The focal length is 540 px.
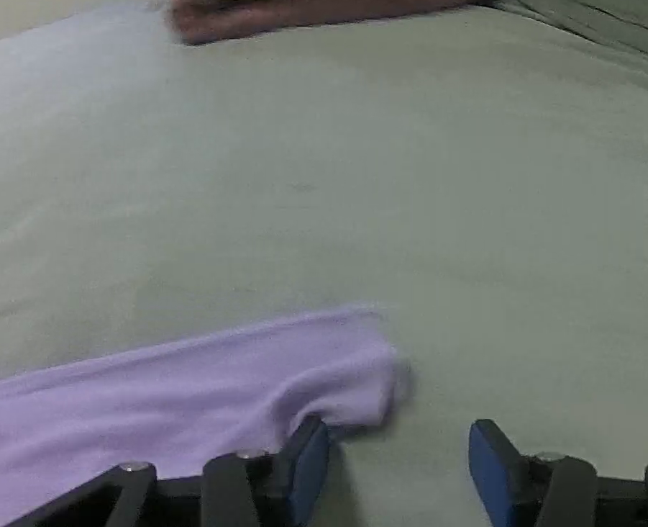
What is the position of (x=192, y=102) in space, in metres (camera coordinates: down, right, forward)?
(-0.132, -0.110, 0.417)

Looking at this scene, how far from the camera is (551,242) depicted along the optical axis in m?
0.23

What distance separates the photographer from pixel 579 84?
380 millimetres

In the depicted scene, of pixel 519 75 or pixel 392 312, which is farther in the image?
pixel 519 75

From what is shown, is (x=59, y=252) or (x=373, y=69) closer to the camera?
(x=59, y=252)

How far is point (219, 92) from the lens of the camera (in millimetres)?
429

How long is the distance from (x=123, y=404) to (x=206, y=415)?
0.104 ft

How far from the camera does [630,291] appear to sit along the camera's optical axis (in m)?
0.20

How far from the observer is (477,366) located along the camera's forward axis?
0.580ft

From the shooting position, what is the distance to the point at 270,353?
0.19 meters

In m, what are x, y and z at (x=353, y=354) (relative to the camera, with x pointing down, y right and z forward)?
(0.031, 0.010, 0.181)

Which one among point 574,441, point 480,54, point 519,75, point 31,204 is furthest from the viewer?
point 480,54

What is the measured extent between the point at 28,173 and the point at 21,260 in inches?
4.97

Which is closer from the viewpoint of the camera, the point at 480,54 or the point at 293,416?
the point at 293,416

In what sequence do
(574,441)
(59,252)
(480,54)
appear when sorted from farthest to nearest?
(480,54)
(59,252)
(574,441)

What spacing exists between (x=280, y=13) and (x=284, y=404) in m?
0.56

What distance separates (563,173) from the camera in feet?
0.89

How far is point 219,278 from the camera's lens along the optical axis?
23.0 centimetres

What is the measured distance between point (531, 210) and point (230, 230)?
0.15 meters

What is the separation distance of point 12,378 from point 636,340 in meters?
0.25

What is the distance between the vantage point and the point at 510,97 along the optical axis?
1.199 feet

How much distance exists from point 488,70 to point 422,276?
281 millimetres

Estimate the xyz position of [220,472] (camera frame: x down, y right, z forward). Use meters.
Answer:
(0.036, -0.019, 0.087)
